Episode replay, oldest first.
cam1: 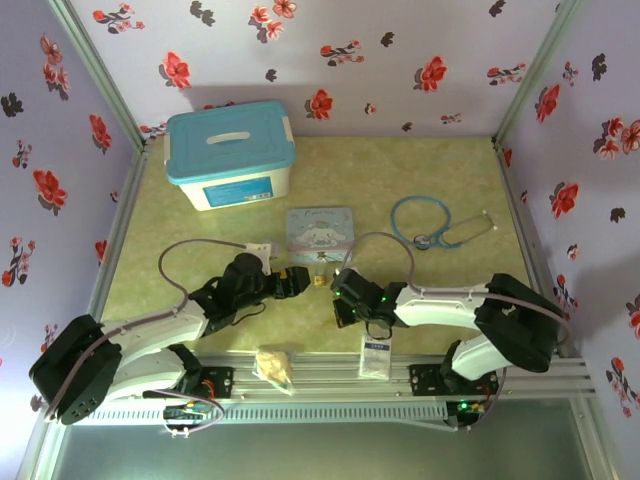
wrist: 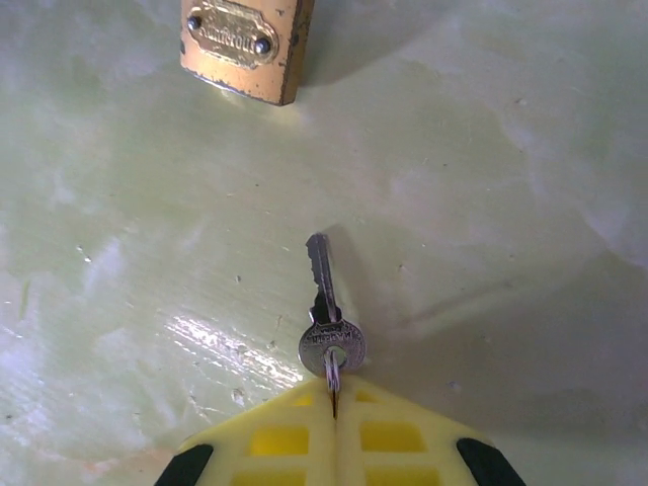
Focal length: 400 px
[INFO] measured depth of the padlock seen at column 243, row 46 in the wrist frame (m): 0.086
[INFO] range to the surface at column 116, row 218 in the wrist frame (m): 0.112
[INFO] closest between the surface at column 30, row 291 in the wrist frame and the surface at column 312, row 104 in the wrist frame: surface at column 312, row 104 in the wrist frame
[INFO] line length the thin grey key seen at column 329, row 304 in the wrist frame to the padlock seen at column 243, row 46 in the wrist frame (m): 0.061
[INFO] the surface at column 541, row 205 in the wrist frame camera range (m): 0.085
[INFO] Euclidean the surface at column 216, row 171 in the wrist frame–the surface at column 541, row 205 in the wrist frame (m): 0.079
